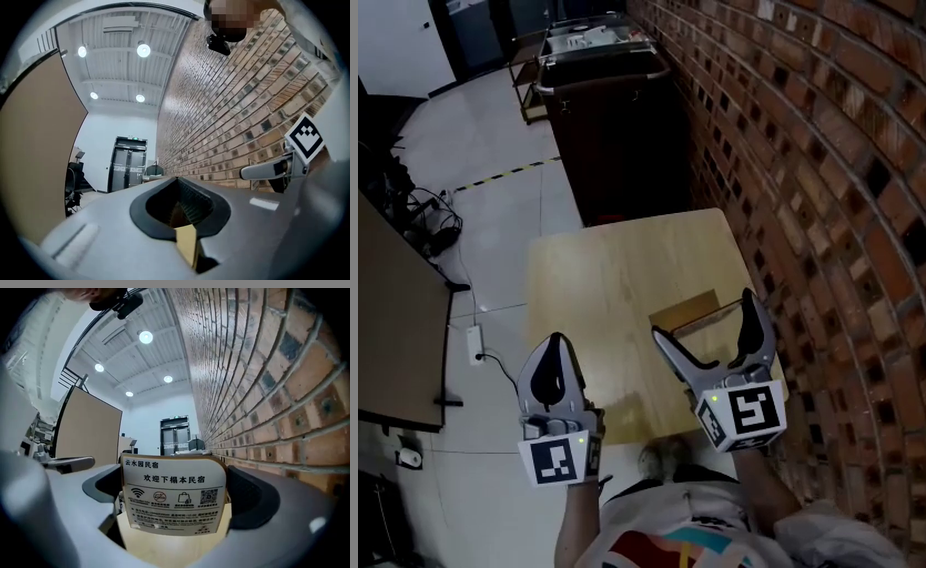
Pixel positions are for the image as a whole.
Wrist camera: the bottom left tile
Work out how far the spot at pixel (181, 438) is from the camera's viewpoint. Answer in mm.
4860 mm
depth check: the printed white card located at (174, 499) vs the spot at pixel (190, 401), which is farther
the spot at pixel (190, 401)
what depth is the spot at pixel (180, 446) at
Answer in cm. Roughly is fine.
477 cm
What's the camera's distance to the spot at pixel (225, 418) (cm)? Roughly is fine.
51 cm
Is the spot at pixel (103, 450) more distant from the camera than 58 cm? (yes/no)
yes
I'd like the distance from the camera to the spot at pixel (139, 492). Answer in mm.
74 mm
